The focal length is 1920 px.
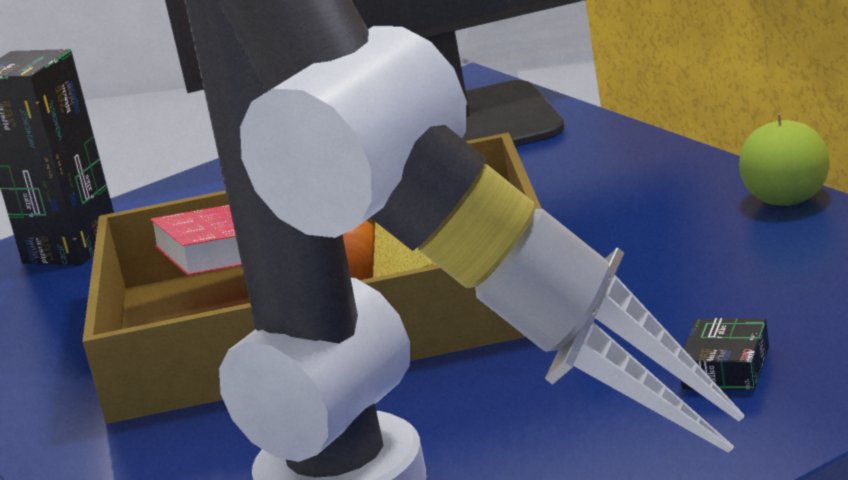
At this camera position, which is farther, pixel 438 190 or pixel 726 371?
pixel 726 371

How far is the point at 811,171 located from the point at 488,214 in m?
0.622

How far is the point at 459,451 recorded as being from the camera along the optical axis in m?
1.394

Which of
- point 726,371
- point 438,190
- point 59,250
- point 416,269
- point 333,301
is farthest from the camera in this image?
point 59,250

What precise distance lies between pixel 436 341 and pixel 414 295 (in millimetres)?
45

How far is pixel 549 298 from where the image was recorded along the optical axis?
109.9 cm

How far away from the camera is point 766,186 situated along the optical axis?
5.408ft

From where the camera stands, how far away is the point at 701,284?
156.9 centimetres

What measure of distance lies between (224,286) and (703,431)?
69.0 cm

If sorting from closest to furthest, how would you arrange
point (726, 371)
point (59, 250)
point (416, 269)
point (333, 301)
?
1. point (333, 301)
2. point (726, 371)
3. point (416, 269)
4. point (59, 250)

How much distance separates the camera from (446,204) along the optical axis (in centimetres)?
108.8

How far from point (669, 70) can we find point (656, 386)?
1068 mm

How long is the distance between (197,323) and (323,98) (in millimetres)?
489

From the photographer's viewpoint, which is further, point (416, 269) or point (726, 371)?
point (416, 269)

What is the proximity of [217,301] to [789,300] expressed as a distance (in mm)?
506

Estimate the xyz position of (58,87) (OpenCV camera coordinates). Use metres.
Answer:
(-0.343, -0.143, 1.796)

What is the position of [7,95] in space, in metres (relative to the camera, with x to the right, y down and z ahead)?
(-0.386, -0.134, 1.777)

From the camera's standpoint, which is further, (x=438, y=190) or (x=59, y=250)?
(x=59, y=250)

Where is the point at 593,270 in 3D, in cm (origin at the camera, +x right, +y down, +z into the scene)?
(9.9, 1.8, 112.1)

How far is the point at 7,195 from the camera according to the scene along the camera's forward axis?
1.832 m

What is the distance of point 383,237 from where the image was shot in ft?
5.304

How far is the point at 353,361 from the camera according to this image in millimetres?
1292

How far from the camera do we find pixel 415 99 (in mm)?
1090
